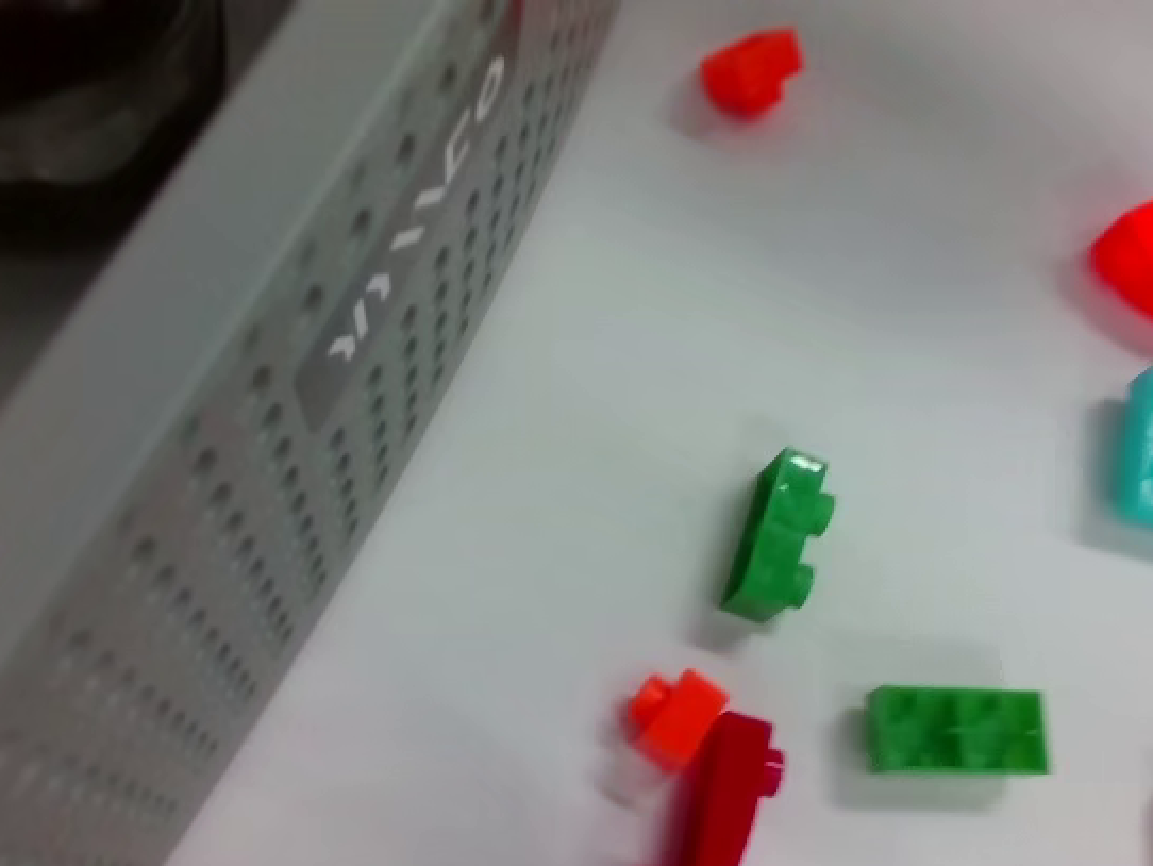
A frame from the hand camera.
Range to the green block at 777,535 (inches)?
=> 9.8 in.
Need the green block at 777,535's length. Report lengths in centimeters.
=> 3.4 cm.
